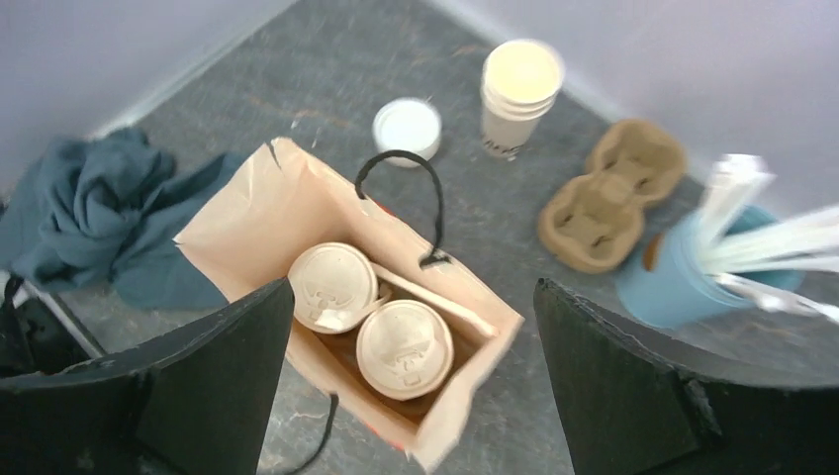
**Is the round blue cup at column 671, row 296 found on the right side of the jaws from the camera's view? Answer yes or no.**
yes

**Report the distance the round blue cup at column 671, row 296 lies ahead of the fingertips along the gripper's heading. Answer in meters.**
0.162 meters

